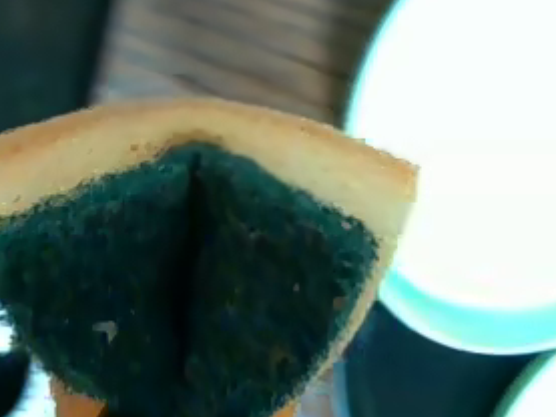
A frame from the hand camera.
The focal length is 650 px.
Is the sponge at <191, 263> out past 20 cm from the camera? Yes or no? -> no
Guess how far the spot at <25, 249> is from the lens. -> roughly 6.5 cm
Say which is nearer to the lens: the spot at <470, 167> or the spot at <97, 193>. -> the spot at <97, 193>
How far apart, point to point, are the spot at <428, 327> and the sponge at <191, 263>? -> roughly 22.4 cm
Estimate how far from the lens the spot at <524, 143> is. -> roughly 28.6 cm
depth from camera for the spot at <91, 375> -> roughly 7.1 cm
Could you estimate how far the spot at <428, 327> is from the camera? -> roughly 28.2 cm
